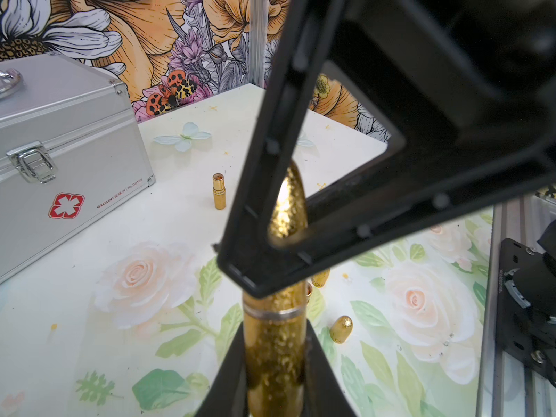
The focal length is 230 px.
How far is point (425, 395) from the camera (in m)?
0.248
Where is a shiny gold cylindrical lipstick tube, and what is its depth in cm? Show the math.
Pixel: (218, 178)
Opposite edges: (218, 173), (220, 209)
Span in the image = sqrt((220 - 218)^2 + (209 - 173)^2) = 36 px
Actual span: about 5.9 cm
Distance from the camera = focal length * actual span / span in the image = 230 * 5.9 / 36 = 37.7 cm
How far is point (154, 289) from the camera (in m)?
0.297
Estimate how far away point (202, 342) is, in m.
0.262
